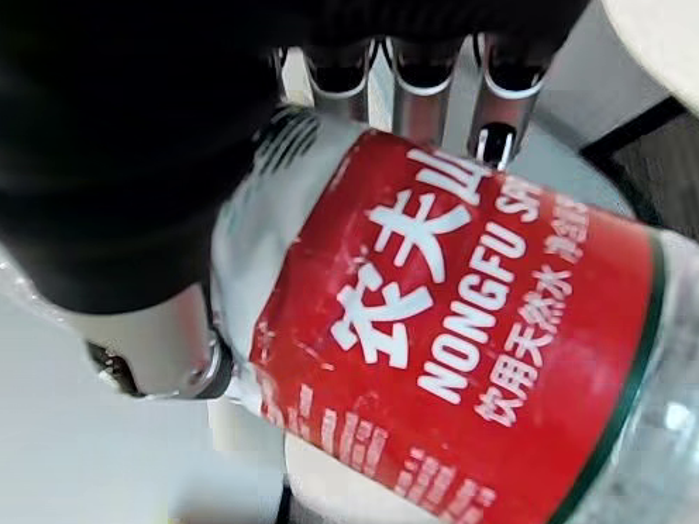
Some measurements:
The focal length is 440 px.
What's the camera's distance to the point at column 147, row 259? 0.073 m
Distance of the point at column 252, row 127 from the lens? 0.070 m
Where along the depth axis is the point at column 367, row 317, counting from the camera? 0.079 m
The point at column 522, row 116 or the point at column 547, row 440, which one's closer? the point at column 547, row 440
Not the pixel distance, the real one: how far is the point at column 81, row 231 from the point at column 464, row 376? 0.069 m
